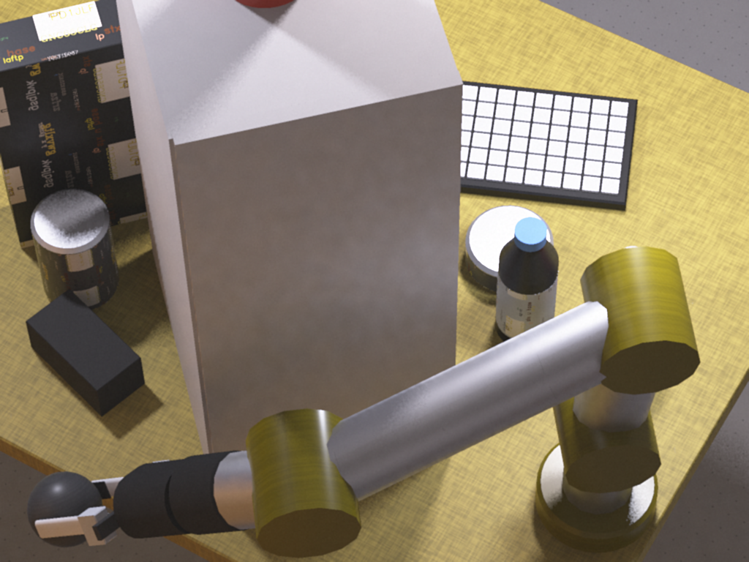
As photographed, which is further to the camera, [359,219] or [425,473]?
[425,473]

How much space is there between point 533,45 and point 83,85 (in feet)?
1.752

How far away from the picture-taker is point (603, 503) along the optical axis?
244.6 centimetres

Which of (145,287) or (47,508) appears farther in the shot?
(145,287)

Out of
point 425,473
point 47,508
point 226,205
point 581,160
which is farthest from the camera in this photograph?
point 581,160

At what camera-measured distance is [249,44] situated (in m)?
2.088

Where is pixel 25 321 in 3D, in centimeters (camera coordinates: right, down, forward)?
(-32.8, 3.8, 256.6)

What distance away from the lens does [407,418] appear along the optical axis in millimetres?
2197

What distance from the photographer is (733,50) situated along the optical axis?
3617mm

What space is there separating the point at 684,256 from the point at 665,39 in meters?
1.022

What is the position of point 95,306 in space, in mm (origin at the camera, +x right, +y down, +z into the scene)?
(-269, 25, 2621)

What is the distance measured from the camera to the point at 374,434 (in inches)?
86.38

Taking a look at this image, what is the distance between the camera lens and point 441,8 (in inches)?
111.17

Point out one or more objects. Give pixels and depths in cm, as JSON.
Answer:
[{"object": "box", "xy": [85, 352], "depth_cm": 254.6}, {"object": "ball", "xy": [62, 503], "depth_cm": 236.8}]

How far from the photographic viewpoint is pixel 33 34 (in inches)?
96.71

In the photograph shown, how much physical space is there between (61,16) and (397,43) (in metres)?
0.489

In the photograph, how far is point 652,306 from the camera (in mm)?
2209

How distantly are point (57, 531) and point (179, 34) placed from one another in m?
0.497
